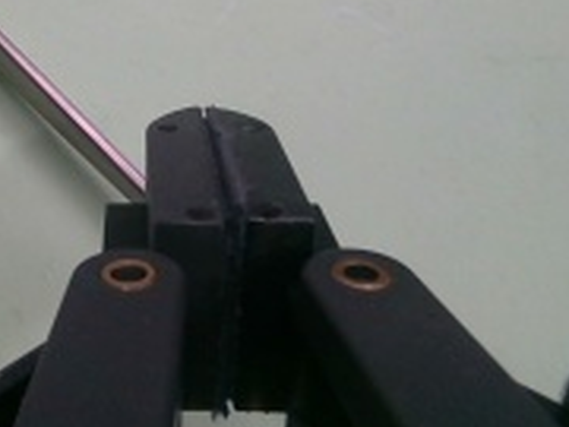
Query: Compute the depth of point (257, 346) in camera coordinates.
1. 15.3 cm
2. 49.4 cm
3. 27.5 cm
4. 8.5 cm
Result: 4.
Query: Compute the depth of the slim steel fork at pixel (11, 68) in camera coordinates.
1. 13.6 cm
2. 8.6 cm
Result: 1.
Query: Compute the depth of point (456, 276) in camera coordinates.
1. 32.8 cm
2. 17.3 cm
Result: 2.
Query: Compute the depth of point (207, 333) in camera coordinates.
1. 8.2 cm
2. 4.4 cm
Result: 1.
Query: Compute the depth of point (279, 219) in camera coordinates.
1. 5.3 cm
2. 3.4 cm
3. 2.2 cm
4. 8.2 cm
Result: 4.
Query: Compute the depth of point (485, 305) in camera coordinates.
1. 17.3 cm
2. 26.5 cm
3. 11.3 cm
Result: 1.
